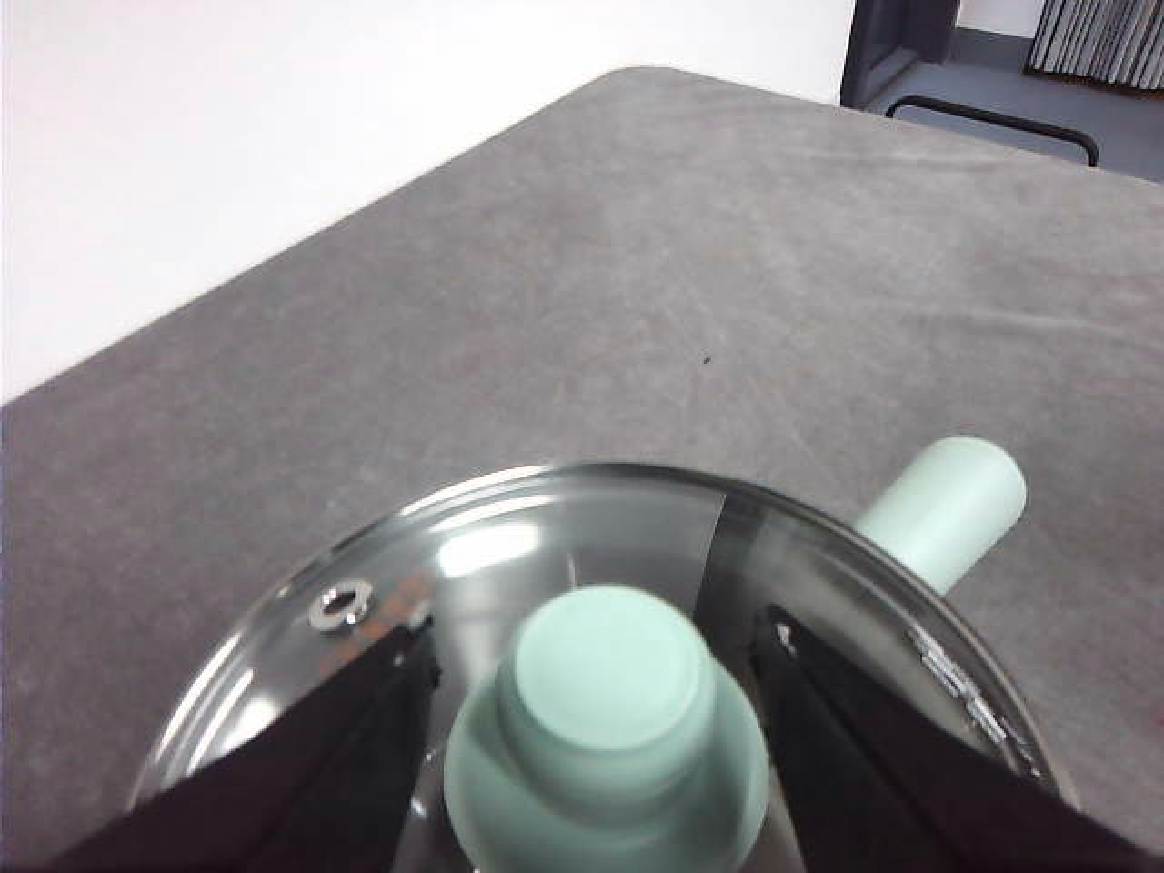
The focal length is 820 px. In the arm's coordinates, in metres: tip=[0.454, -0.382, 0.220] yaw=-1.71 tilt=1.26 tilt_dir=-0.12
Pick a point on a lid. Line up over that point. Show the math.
Lid: at (479, 553)
Going straight down, the gripper lands at: (602, 635)
Offset right in the picture ≈ -0.033 m
Offset up in the picture ≈ 0.061 m
Picture right, in the arm's axes = (cos(yaw), sin(yaw)) = (cos(-1.71), sin(-1.71)) = (-0.139, -0.990)
Picture up, in the arm's axes = (-sin(yaw), cos(yaw)) = (0.990, -0.139)
Move = offset right × picture right + offset up × picture up = -0.033 × (-0.139, -0.990) + 0.061 × (0.990, -0.139) = (0.065, 0.024) m
Goal = tip + move = (0.454, -0.382) + (0.065, 0.024) = (0.519, -0.358) m
Length of the move = √(0.065² + 0.024²) = 0.069 m
Lined up before moving (within 0.02 m)? 0.069 ≥ 0.02, so no
